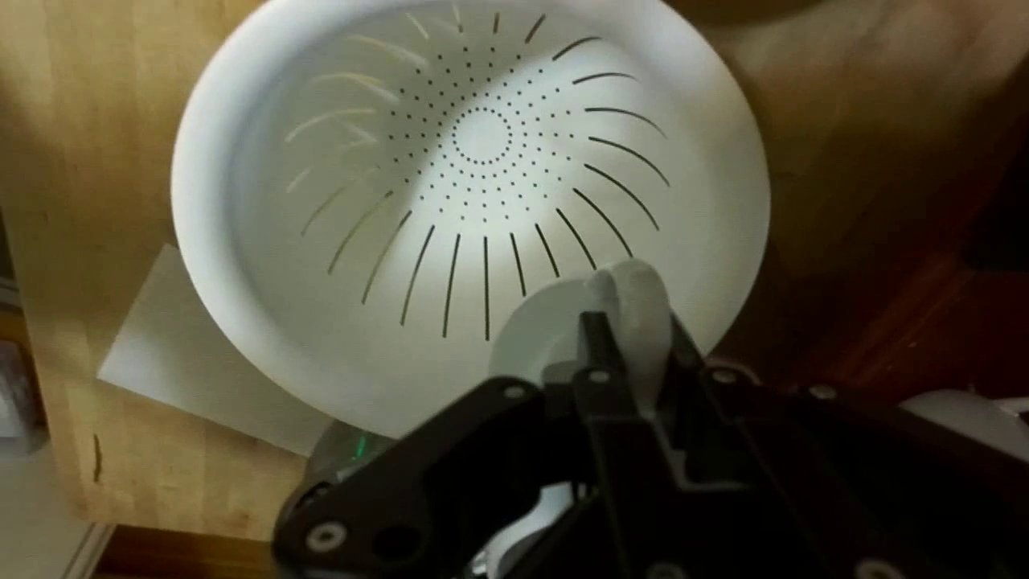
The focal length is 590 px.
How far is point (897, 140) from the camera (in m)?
0.42
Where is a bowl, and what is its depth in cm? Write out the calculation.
Location: (203, 209)
Edges: (173, 219), (768, 219)
Size in pixels = 768 - 173 = 595 px
True size ≈ 26.1 cm
Distance = focal length · true size / size in pixels = 590 · 26.1 / 595 = 25.9 cm
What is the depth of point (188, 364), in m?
0.52
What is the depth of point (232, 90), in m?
0.22
